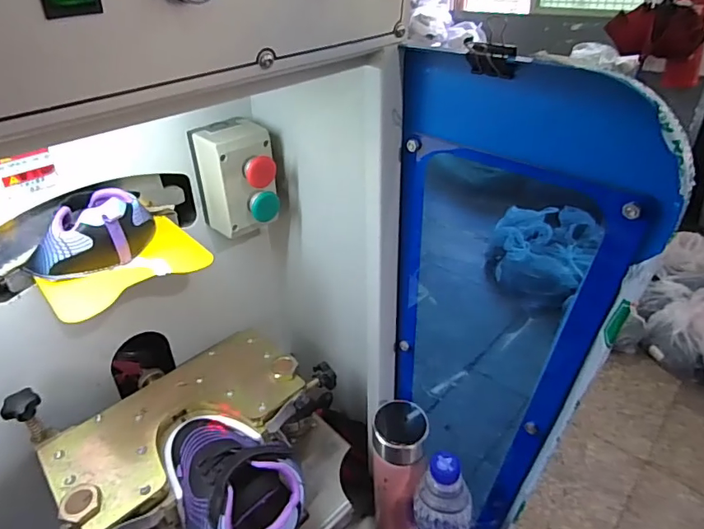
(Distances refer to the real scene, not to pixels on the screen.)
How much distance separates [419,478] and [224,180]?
40.2 centimetres

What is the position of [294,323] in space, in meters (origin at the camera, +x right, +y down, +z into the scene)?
(-0.093, 0.092, 0.766)

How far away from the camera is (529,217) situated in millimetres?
2477

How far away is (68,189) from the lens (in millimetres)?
473

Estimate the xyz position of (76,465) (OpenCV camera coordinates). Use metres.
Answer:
(-0.293, 0.211, 0.508)

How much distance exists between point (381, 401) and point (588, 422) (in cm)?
155.7

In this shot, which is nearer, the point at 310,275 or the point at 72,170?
the point at 72,170

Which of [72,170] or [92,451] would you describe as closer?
[72,170]

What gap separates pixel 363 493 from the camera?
705mm

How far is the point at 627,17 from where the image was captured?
7.598 feet

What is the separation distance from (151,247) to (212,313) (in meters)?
0.193

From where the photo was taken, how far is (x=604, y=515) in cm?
153.1

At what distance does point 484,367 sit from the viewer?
82.20 inches

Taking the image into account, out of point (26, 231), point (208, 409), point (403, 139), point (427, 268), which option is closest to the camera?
point (403, 139)

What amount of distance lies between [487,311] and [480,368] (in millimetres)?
278

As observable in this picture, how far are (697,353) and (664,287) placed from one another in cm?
39.3

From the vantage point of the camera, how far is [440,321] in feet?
6.999

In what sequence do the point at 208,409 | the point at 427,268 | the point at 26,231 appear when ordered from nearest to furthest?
the point at 26,231 < the point at 208,409 < the point at 427,268

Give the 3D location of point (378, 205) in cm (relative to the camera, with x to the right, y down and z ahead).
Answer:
(2.4, -5.7, 45.6)

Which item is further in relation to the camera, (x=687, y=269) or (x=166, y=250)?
(x=687, y=269)

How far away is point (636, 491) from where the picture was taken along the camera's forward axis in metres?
1.593

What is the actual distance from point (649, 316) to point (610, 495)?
868mm

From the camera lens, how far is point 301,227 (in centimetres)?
62.2
